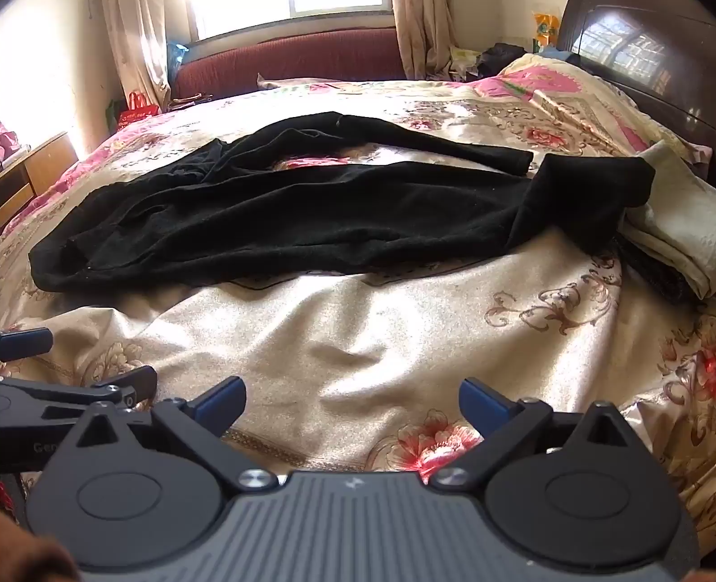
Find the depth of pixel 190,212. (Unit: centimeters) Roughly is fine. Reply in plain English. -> It's about 34 cm away.
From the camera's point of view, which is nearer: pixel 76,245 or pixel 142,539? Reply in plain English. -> Pixel 142,539 is closer.
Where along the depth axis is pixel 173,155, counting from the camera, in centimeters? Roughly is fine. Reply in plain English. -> Its depth is about 59 cm.
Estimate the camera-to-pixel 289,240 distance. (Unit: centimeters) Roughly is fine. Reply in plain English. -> Around 29 cm.
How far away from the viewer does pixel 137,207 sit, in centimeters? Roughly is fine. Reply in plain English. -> The depth is 34 cm.
